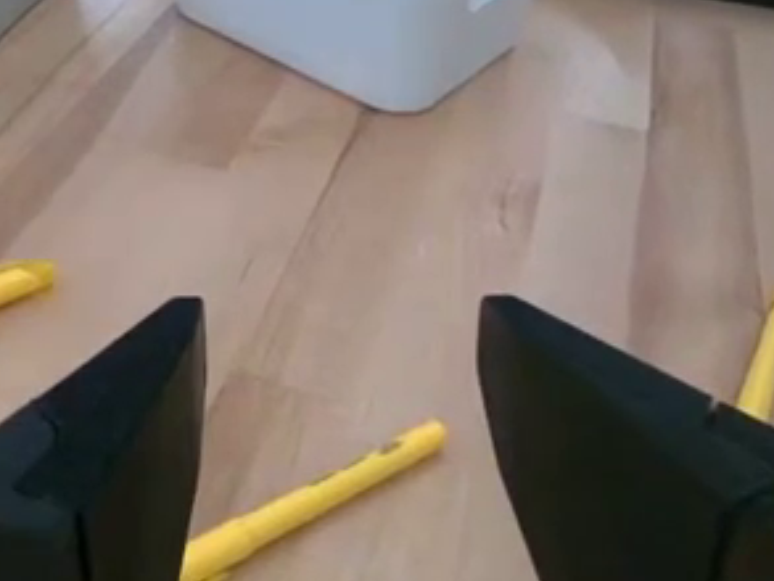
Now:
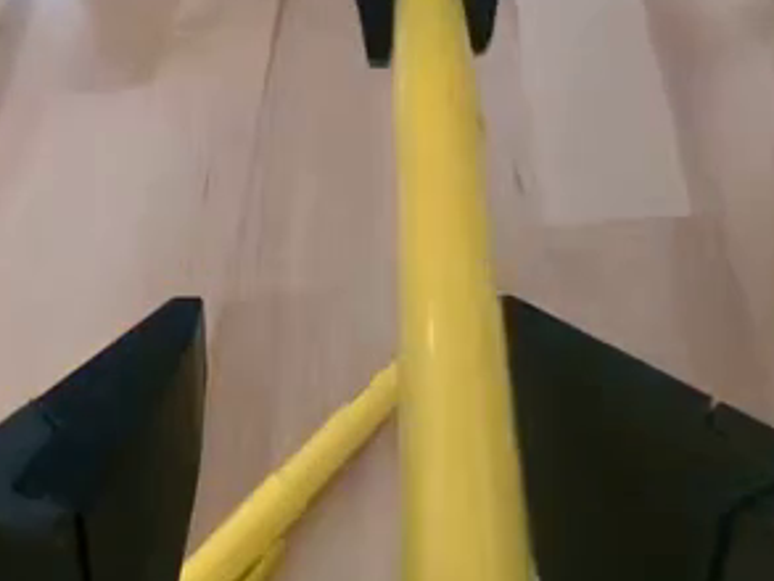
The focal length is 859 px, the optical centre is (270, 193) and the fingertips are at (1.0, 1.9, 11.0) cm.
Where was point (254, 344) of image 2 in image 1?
[245, 416]
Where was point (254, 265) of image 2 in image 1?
[265, 351]
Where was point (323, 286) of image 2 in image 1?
[311, 390]
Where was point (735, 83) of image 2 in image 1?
[681, 344]
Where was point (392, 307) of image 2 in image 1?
[368, 426]
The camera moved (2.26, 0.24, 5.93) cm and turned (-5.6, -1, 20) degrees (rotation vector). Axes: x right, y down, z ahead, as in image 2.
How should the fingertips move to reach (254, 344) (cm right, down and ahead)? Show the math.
In image 1: (245, 416)
Lens distortion: small
Without the rotation = (245, 416) rotated by (5.6, 1, -20) degrees = (322, 323)
Disparity in x = 322 − 254 = 68 px
Pixels from centre = 322 − 270 = 52 px
Depth = (focal length × move right − pixels from centre × move ahead) ÷ disparity = (859 × 2.26 − 52 × 5.93) ÷ 68 = (1941.34 − 308.36) ÷ 68 = 1632.98 ÷ 68 = 24.0 cm
Right of the camera = (x − centre x) × depth ÷ focal length = (254 − 270) × 24.0 ÷ 859 = -0.4 cm
Down from the camera = (y − centre y) × depth ÷ focal length = (344 − 193) × 24.0 ÷ 859 = 4.2 cm
Offset = (right, down, depth) − fingertips = (-0.4, 4.2, 24.0) − (1.0, 1.9, 11.0) = (-1.4, 2.3, 13.0) cm
Would the fingertips close on that exact spot? no
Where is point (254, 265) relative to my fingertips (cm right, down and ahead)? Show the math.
In image 1: (265, 351)
Lens distortion: small
Without the rotation = (265, 351) rotated by (5.6, 1, -20) degrees = (319, 257)
Disparity in x = 319 − 254 = 65 px
Pixels from centre = 319 − 270 = 49 px
Depth = (focal length × move right − pixels from centre × move ahead) ÷ disparity = (859 × 2.26 − 49 × 5.93) ÷ 65 = (1941.34 − 290.57) ÷ 65 = 1650.77 ÷ 65 = 25.4 cm
Right of the camera = (x − centre x) × depth ÷ focal length = (254 − 270) × 25.4 ÷ 859 = -0.5 cm
Down from the camera = (y − centre y) × depth ÷ focal length = (265 − 193) × 25.4 ÷ 859 = 2.1 cm
Offset = (right, down, depth) − fingertips = (-0.5, 2.1, 25.4) − (1.0, 1.9, 11.0) = (-1.5, 0.2, 14.4) cm
Would the fingertips close on that exact spot? no
